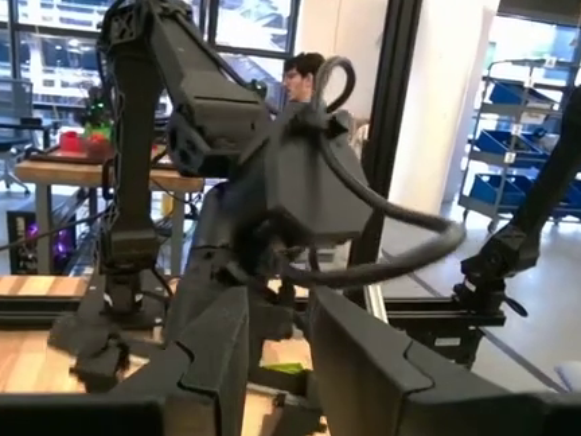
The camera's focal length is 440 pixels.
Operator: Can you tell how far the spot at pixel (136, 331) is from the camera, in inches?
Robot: 23.7 in.
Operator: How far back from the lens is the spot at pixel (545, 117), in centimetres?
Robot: 418.9 cm.
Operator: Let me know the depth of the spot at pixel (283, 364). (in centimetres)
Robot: 55.4 cm.
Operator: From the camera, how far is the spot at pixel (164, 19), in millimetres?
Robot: 397 mm.
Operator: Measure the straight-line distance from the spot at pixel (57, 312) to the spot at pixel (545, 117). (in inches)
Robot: 179.7 in.
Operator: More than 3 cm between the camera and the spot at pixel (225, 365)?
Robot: Yep.
